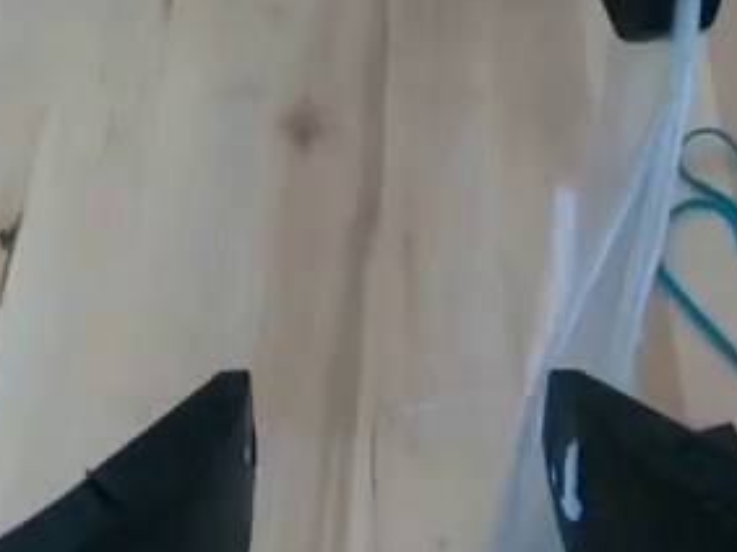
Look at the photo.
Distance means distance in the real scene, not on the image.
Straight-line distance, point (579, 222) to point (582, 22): ten centimetres.
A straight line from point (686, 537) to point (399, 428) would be twenty centimetres long.
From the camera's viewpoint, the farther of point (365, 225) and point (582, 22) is point (582, 22).
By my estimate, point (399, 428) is twenty-eight centimetres from the camera.
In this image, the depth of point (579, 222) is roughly thirty-one centimetres.
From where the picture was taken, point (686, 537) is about eight centimetres away.
